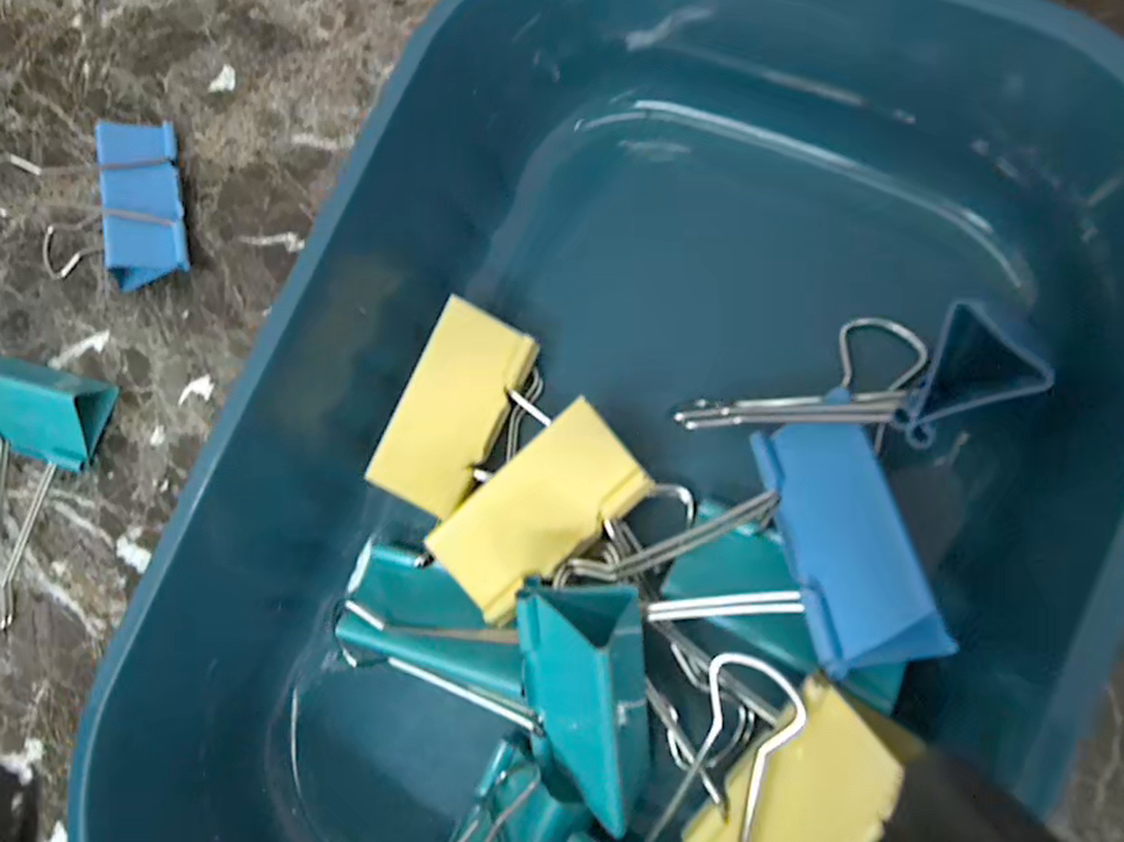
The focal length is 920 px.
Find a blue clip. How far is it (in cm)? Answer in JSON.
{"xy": [135, 153], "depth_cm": 30.7}
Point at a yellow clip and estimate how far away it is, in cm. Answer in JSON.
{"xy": [479, 357], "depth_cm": 24.0}
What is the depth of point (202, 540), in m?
0.208
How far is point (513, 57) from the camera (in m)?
0.235
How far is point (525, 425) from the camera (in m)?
0.247
